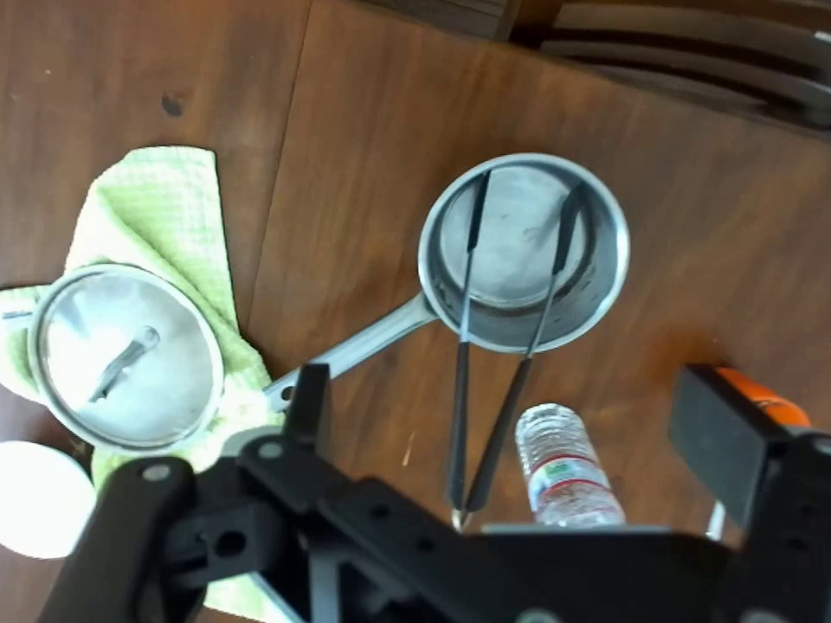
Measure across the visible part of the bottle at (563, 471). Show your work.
Real span: about 5.8 cm
Edge pixels: (528, 487), (595, 457)
Span in pixels = sqrt((595 - 528)^2 + (487 - 457)^2) = 73 px
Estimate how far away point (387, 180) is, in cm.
54.2
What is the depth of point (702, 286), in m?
0.552
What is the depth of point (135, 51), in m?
0.523
